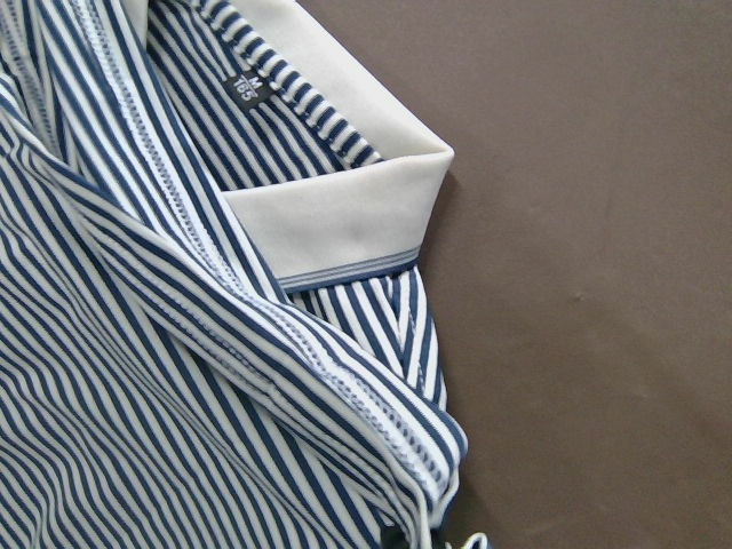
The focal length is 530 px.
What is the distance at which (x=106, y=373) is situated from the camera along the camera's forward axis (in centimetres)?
19.6

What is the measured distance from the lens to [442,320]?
20.1cm

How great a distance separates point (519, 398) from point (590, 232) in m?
0.07

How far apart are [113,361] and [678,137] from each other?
8.59 inches

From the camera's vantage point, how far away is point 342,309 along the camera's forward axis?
0.19m

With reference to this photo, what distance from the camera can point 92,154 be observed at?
17.8 cm

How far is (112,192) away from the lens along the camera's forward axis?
175 mm

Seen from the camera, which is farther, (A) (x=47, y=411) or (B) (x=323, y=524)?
(A) (x=47, y=411)

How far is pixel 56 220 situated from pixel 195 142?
0.06 m

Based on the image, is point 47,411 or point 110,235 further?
point 47,411

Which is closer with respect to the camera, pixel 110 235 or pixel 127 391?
pixel 110 235

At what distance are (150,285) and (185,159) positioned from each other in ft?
0.16

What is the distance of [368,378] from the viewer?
0.541 ft

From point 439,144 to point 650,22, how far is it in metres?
0.09

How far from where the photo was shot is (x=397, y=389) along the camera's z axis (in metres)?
0.17

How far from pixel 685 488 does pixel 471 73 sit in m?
0.17

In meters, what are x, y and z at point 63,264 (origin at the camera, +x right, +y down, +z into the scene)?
(-0.109, -0.003, 0.190)

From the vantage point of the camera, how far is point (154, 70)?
211mm

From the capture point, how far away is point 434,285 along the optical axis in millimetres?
201

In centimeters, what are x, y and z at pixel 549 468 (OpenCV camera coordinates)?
(6.6, 7.1, 19.3)

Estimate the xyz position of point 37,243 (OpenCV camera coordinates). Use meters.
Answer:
(-0.120, -0.011, 0.191)
